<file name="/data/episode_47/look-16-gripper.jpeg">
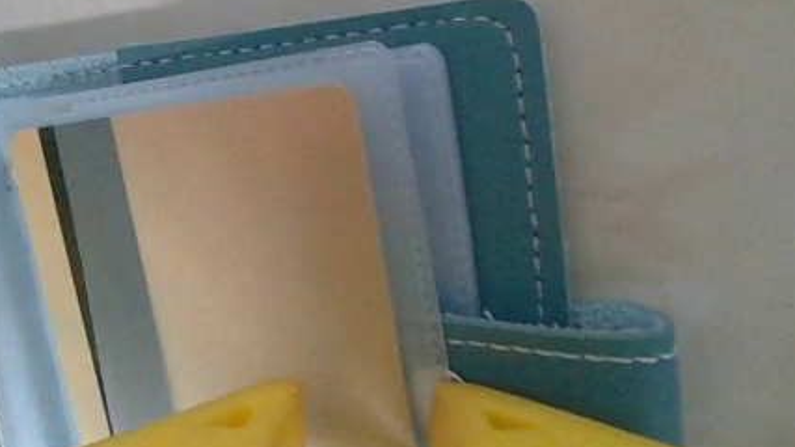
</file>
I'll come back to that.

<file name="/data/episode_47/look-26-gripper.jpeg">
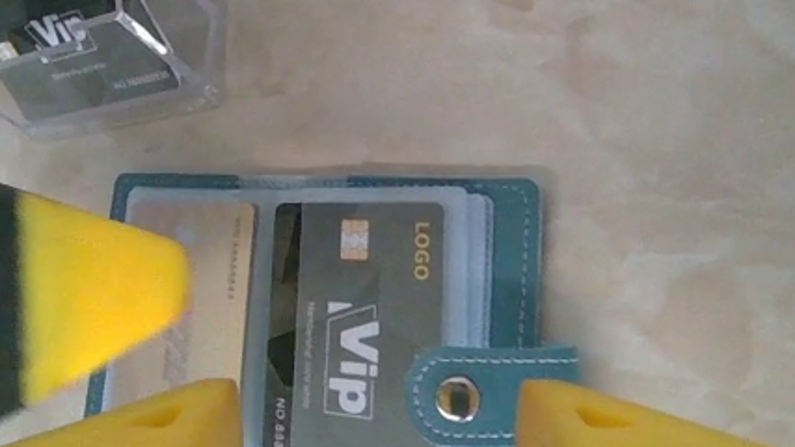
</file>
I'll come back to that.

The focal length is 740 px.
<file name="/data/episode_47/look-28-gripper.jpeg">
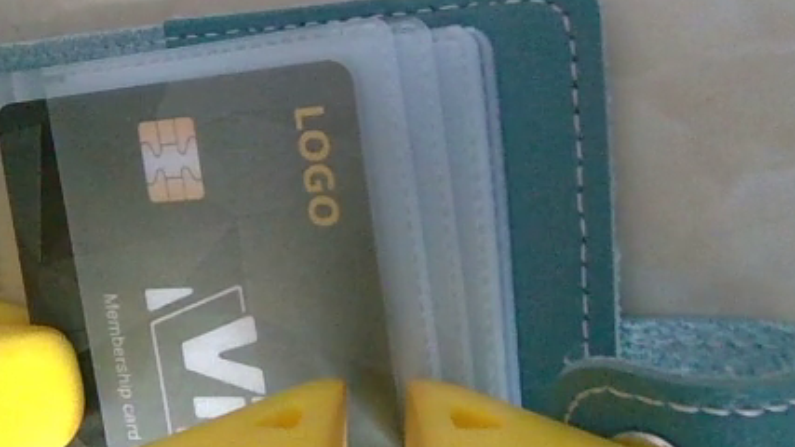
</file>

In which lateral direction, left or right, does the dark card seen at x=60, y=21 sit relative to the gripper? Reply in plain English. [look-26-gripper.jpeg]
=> My answer: left.
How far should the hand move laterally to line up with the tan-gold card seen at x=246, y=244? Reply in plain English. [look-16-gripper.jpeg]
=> About 18 mm left.
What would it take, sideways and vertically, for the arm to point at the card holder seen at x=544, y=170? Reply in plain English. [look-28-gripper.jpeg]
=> Translate 19 mm right and 33 mm up.
